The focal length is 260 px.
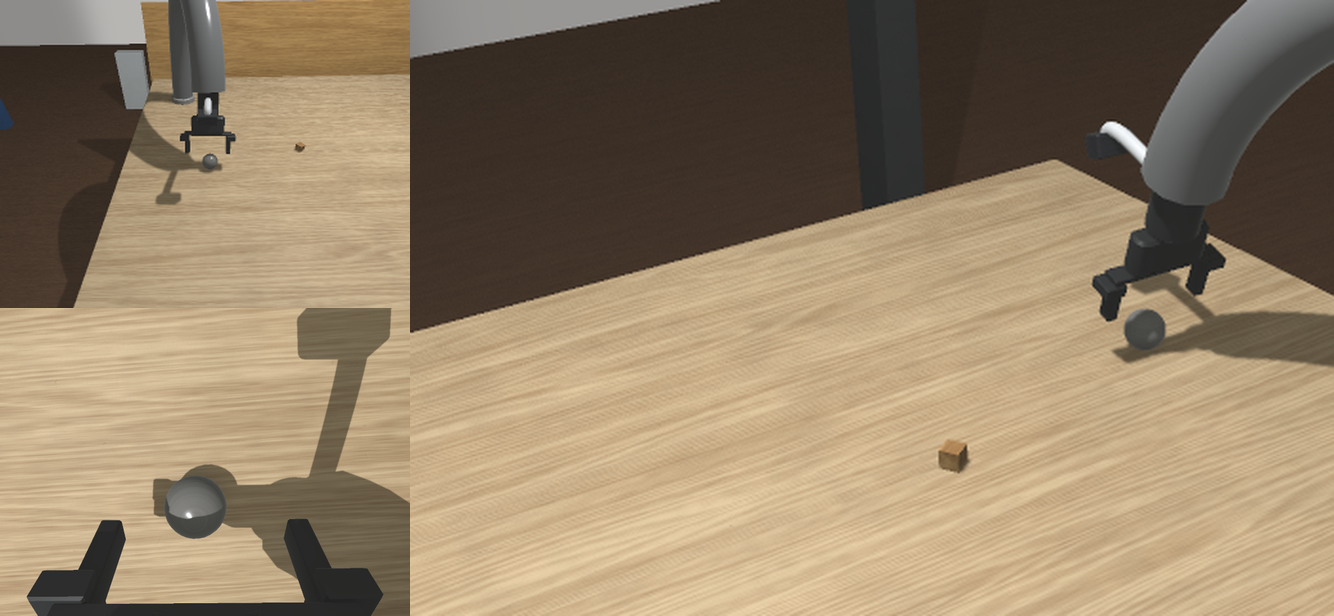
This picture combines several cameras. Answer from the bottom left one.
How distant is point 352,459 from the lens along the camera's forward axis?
17.7 centimetres

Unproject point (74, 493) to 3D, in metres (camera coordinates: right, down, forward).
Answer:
(-0.094, 0.022, 0.182)

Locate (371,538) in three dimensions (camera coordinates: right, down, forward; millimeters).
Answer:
(127, 58, 194)

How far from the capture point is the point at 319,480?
0.594ft

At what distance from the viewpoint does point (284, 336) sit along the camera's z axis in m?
0.156

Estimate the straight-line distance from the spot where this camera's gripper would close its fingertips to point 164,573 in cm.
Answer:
8.8

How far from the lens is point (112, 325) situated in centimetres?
15.4

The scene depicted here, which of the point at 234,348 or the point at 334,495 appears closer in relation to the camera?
the point at 234,348

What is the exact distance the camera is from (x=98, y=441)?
6.80 inches

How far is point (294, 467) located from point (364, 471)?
0.050m

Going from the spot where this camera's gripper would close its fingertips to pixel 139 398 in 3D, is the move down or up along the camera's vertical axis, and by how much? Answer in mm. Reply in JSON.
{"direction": "up", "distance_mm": 77}

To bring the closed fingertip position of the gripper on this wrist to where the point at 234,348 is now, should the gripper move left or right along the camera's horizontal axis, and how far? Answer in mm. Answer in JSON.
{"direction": "right", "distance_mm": 18}

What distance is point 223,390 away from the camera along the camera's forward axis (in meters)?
0.164

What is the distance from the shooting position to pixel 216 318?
153 mm

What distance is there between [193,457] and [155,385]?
5.3 centimetres

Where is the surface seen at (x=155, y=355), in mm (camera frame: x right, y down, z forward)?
(-31, -66, 158)

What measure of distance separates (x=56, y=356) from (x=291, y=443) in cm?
16.1

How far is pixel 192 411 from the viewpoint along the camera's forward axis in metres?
0.168

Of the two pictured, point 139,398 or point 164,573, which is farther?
point 164,573

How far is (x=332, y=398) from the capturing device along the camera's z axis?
16.6 centimetres

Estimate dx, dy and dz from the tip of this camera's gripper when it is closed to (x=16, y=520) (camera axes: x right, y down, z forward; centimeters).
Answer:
(-13.8, 0.7, 5.0)

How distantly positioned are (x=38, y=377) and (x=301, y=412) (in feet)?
0.559

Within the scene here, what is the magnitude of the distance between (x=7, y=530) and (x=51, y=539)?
1.30 inches

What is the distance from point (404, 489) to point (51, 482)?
9.91 inches
